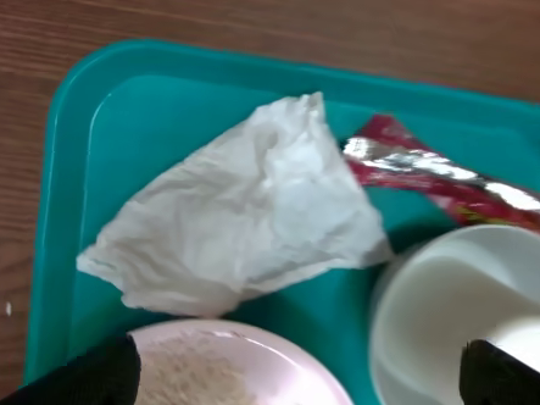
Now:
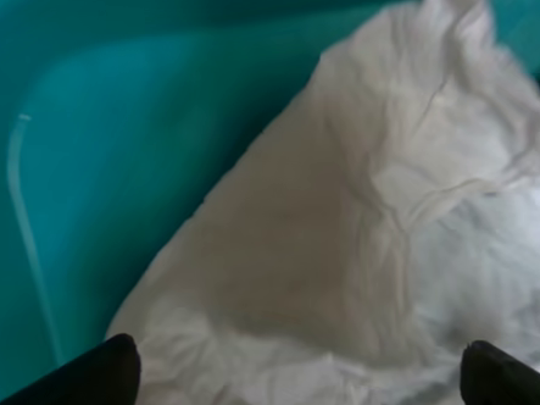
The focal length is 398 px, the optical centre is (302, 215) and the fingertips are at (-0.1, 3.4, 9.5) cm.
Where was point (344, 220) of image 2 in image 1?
[250, 175]
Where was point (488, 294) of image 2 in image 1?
[305, 227]
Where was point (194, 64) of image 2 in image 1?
[201, 94]
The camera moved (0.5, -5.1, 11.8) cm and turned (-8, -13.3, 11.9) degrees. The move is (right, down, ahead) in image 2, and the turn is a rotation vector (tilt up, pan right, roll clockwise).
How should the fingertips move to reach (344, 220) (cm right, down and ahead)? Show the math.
Same point in image 1: (250, 175)
Lens distortion: small
Without the rotation = (250, 175) rotated by (8, 13.3, -11.9) degrees = (329, 120)
Disparity in y = 120 − 220 = -100 px
Pixels from centre = 120 − 215 = -95 px
Depth = (focal length × move down − pixels from centre × move ahead) / disparity = (398 × (-5.1) − (-95) × 11.8) / (-100) = (-2029.8 − (-1121)) / (-100) = -908.8 / (-100) = 9.1 cm
Right of the camera = (x − centre x) × depth / focal length = (344 − 302) × 9.1 / 398 = 1.0 cm
Down from the camera = (y − centre y) × depth / focal length = (220 − 215) × 9.1 / 398 = 0.1 cm
Offset = (right, down, depth) − fingertips = (1.0, 0.1, 9.1) − (-0.1, 3.4, 9.5) = (1.1, -3.3, -0.4) cm
Would the fingertips close on that exact spot? no
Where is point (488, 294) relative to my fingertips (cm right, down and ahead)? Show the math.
Same point in image 1: (305, 227)
Lens distortion: small
Without the rotation = (305, 227) rotated by (8, 13.3, -11.9) degrees = (396, 160)
Disparity in y = 160 − 294 = -134 px
Pixels from centre = 160 − 215 = -55 px
Depth = (focal length × move down − pixels from centre × move ahead) / disparity = (398 × (-5.1) − (-55) × 11.8) / (-134) = (-2029.8 − (-649)) / (-134) = -1380.8 / (-134) = 10.3 cm
Right of the camera = (x − centre x) × depth / focal length = (488 − 302) × 10.3 / 398 = 4.8 cm
Down from the camera = (y − centre y) × depth / focal length = (294 − 215) × 10.3 / 398 = 2.0 cm
Offset = (right, down, depth) − fingertips = (4.8, 2.0, 10.3) − (-0.1, 3.4, 9.5) = (4.9, -1.4, 0.8) cm
Would the fingertips close on that exact spot? maybe
